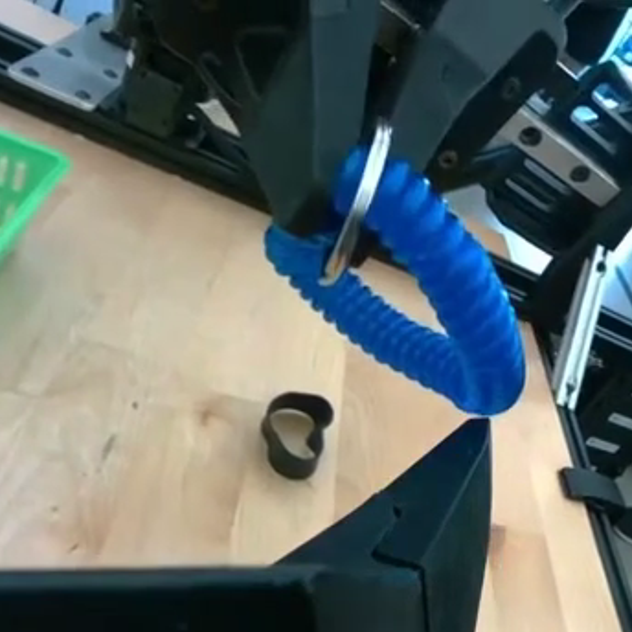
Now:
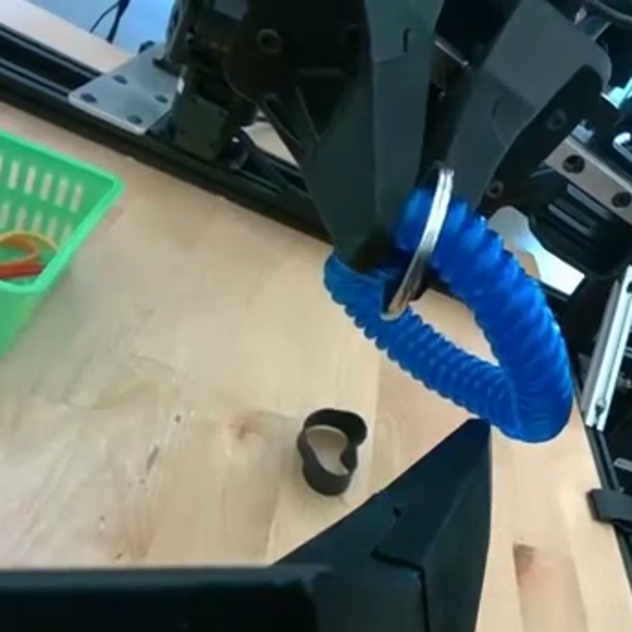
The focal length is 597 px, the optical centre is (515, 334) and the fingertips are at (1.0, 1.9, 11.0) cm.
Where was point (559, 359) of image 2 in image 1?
[509, 327]
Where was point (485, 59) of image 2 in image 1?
[435, 20]
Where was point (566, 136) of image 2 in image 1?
[521, 106]
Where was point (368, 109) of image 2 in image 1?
[307, 65]
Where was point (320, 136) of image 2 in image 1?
[260, 97]
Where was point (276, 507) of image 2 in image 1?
[240, 493]
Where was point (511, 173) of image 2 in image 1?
[462, 141]
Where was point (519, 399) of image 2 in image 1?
[471, 371]
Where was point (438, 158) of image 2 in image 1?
[379, 117]
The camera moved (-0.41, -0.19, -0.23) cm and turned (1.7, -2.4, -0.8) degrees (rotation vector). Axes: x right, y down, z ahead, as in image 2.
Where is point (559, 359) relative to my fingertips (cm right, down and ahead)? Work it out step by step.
Match in image 1: (509, 327)
Lens distortion: small
With the camera's turn undone = (509, 327) rotated by (-1.7, 2.4, 0.8) degrees = (534, 345)
Disparity in x = 534 − 559 = -25 px
Pixels from centre = 534 − 515 = 19 px
Depth = (focal length × move right − pixels from centre × move ahead) ÷ disparity = (597 × (-0.41) − 19 × (-0.23)) ÷ (-25) = (-244.77 − (-4.37)) ÷ (-25) = -240.4 ÷ (-25) = 9.6 cm
Right of the camera = (x − centre x) × depth ÷ focal length = (559 − 515) × 9.6 ÷ 597 = 0.7 cm
Down from the camera = (y − centre y) × depth ÷ focal length = (359 − 334) × 9.6 ÷ 597 = 0.4 cm
Offset = (right, down, depth) − fingertips = (0.7, 0.4, 9.6) − (1.0, 1.9, 11.0) = (-0.3, -1.5, -1.4) cm
Between the fingers? no
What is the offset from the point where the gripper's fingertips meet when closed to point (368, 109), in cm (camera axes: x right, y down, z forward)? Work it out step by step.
Match in image 1: (307, 65)
Lens distortion: small
With the camera's turn undone = (307, 65) rotated by (-1.7, 2.4, 0.8) degrees = (341, 87)
Disparity in x = 341 − 368 = -27 px
Pixels from centre = 341 − 515 = -174 px
Depth = (focal length × move right − pixels from centre × move ahead) ÷ disparity = (597 × (-0.41) − (-174) × (-0.23)) ÷ (-27) = (-244.77 − 40.02) ÷ (-27) = -284.79 ÷ (-27) = 10.5 cm
Right of the camera = (x − centre x) × depth ÷ focal length = (368 − 515) × 10.5 ÷ 597 = -2.6 cm
Down from the camera = (y − centre y) × depth ÷ focal length = (109 − 334) × 10.5 ÷ 597 = -4.0 cm
Offset = (right, down, depth) − fingertips = (-2.6, -4.0, 10.5) − (1.0, 1.9, 11.0) = (-3.6, -5.9, -0.5) cm
Between the fingers? no
